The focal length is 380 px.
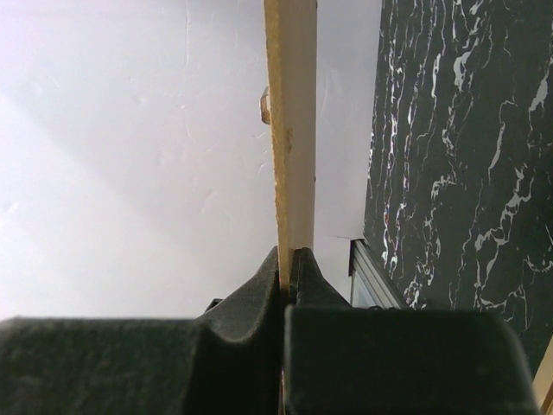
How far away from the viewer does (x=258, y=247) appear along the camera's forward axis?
811 mm

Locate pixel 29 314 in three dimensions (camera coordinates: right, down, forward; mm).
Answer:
(-516, 225, 828)

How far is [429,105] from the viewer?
475 millimetres

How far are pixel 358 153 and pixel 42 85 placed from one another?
1.848 ft

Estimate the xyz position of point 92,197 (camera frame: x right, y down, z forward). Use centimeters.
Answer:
(-34.5, -1.9, 73.5)

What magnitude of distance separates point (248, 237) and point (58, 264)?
38.2cm

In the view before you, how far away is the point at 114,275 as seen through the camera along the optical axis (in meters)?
0.807

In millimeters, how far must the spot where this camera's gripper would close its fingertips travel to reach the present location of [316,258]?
708

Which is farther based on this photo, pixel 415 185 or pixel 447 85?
pixel 415 185

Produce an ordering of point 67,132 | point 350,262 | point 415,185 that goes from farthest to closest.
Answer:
point 350,262 > point 67,132 > point 415,185

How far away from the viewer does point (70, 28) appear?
618 mm

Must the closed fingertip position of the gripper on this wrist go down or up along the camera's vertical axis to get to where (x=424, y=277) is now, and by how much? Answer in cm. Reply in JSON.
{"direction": "down", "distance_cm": 8.1}

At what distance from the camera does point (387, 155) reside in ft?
2.045

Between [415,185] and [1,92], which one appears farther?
[1,92]

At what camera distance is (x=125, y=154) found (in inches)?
27.79

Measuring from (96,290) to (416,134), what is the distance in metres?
0.705

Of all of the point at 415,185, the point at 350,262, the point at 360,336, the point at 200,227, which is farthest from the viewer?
the point at 350,262

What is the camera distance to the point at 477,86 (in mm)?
375

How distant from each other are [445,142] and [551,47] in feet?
0.559

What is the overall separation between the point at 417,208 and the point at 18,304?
816mm

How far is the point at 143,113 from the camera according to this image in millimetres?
679

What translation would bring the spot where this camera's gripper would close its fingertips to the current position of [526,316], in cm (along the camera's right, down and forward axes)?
(22.6, 8.2, 17.5)

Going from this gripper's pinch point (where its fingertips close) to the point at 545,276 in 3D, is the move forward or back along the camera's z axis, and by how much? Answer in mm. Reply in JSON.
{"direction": "forward", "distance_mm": 151}

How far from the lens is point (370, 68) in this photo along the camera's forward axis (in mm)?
677

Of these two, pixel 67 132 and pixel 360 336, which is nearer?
pixel 360 336

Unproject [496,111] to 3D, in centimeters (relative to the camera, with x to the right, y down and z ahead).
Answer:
(21.6, -9.4, 34.9)

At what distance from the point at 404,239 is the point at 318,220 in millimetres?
252
